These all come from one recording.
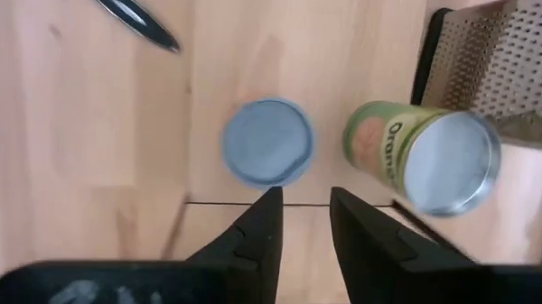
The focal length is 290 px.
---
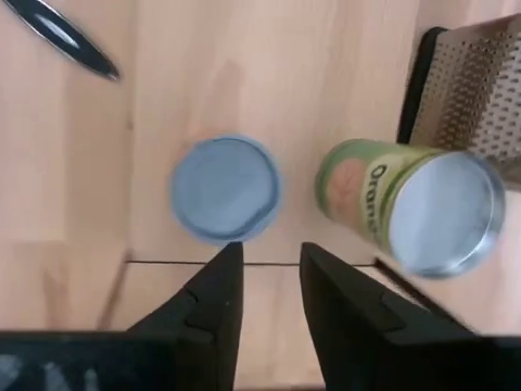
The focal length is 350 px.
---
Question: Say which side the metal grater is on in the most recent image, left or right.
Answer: Right

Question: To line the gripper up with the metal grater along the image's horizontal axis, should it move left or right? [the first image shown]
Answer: Right

